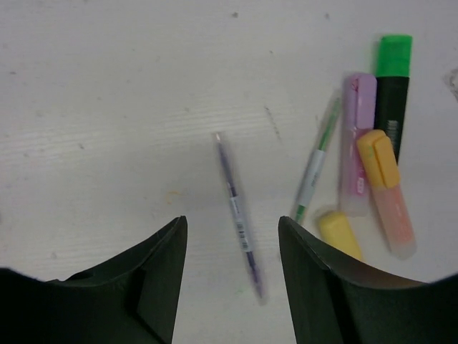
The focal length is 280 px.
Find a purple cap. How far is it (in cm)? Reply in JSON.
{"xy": [361, 85], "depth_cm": 22.2}
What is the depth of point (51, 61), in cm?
21.6
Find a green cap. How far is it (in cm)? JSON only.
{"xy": [393, 64], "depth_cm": 22.4}
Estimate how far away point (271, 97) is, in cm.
23.3
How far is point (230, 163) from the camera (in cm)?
23.3
